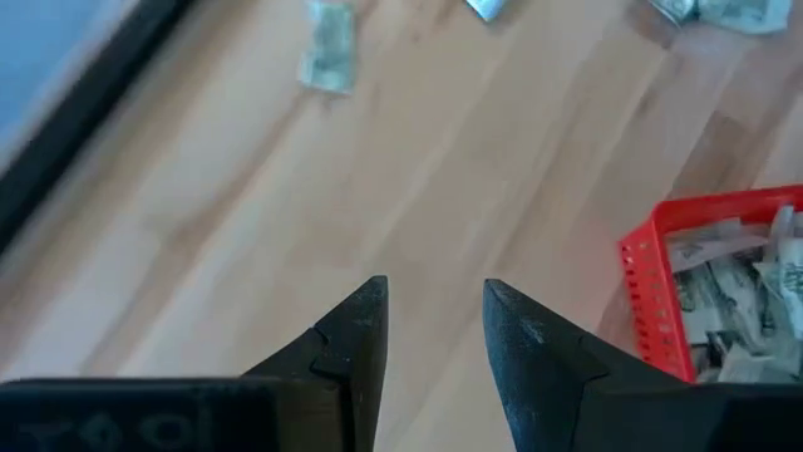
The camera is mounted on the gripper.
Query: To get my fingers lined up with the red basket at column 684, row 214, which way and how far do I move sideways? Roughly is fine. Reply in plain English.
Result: Close to 13 cm to the right.
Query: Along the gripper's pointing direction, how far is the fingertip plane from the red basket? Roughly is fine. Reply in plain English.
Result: 10 cm forward.
